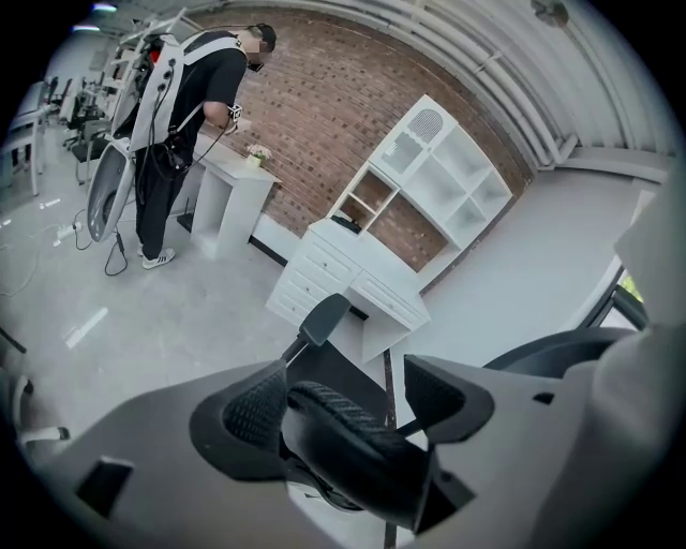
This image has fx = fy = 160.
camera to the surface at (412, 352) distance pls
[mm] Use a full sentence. Measured from the camera, the surface at (412, 352) is 1347 millimetres away.
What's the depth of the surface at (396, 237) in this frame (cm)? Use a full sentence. The distance from the camera to the surface at (396, 237) is 144.5 centimetres.
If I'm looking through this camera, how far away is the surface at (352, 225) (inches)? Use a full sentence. The estimated depth of the surface at (352, 225) from the camera is 49.5 inches.
